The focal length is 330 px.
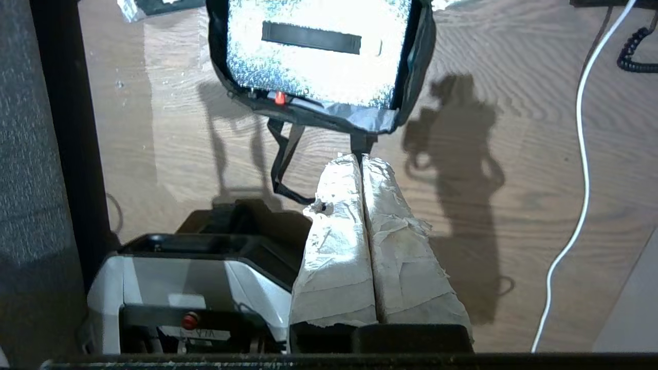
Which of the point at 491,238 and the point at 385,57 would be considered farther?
the point at 491,238

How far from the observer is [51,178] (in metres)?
0.65

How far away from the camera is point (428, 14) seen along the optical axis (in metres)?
0.40

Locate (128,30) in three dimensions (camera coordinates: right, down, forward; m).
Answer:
(-0.403, -0.315, 0.652)

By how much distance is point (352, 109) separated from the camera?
49.1 cm

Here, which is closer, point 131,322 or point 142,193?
point 131,322

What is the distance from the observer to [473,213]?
0.66 m

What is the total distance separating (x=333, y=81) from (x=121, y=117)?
527mm

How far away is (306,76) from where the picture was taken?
481 mm

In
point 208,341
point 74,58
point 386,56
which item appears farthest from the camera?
point 74,58

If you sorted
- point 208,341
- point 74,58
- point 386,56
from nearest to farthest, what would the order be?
point 386,56 → point 208,341 → point 74,58

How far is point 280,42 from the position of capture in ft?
1.51

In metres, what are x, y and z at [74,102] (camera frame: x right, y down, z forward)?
(-0.566, -0.190, 0.723)

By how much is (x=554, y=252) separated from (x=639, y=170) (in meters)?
0.21

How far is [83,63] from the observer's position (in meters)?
0.69

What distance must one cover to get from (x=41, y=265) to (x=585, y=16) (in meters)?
1.09

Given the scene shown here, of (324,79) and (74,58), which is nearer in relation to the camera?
(324,79)

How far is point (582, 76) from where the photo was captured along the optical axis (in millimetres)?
545

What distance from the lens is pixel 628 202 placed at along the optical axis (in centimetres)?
60.3

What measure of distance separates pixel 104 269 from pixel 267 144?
1.182ft

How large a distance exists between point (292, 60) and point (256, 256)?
296mm

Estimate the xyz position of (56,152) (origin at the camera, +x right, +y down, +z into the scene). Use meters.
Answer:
(-0.544, -0.069, 0.648)

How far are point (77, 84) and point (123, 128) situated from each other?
0.422ft
